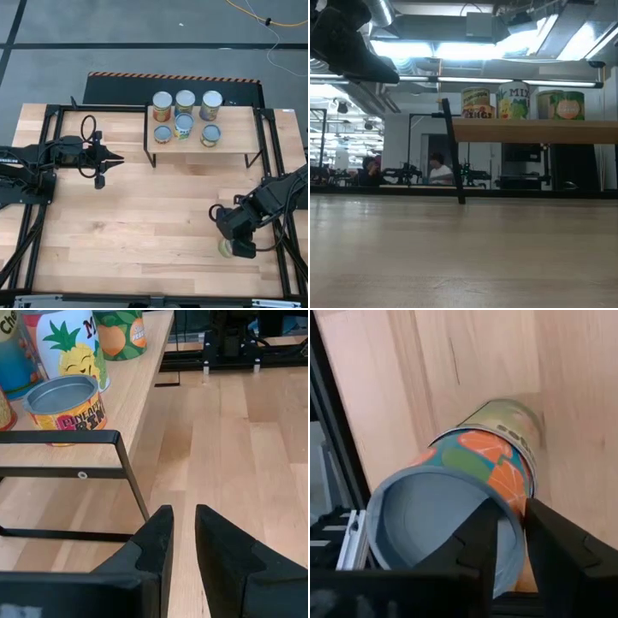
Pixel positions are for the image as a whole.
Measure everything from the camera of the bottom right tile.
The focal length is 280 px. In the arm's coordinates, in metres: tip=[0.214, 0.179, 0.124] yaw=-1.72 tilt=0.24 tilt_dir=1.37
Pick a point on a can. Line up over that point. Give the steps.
Can: at (462, 494)
Where the gripper would land: (515, 510)
Offset right in the image: about -0.018 m
Offset up in the image: about 0.008 m
Image right, in the arm's axes = (cos(yaw), sin(yaw)) = (cos(-1.72), sin(-1.72)) = (-0.149, -0.989)
Image up, in the arm's axes = (-sin(yaw), cos(yaw)) = (0.989, -0.149)
Move = offset right * image right + offset up * image up = -0.018 * (-0.149, -0.989) + 0.008 * (0.989, -0.149) = (0.011, 0.017) m
Goal = tip + move = (0.214, 0.179) + (0.011, 0.017) = (0.225, 0.196) m
Length of the move = sqrt(0.011^2 + 0.017^2) = 0.02025 m
Lined up before moving (within 0.02 m)? 0.02025 >= 0.02, so no
